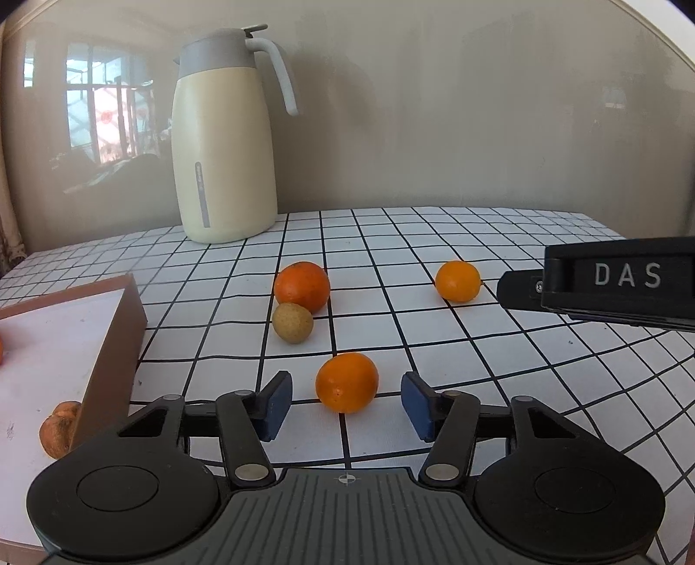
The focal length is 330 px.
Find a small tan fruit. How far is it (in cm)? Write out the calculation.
Position in the image: (293, 322)
Edge pixels: (273, 313), (311, 332)
Span in pixels = √((311 - 273)² + (332 - 313)²) = 42 px
Physical span ≈ 2.8 cm
Depth = focal length × physical span / span in pixels = 330 × 2.8 / 42 = 22.0 cm
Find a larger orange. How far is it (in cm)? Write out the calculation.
Position in the image: (348, 379)
Edge pixels: (315, 383), (378, 383)
Span in pixels = 378 - 315 = 63 px
Physical span ≈ 3.1 cm
Depth = focal length × physical span / span in pixels = 330 × 3.1 / 63 = 16.2 cm
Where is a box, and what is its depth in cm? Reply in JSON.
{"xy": [73, 344], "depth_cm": 19.7}
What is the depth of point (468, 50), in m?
0.379
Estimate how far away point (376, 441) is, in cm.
14.9
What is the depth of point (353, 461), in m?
0.140
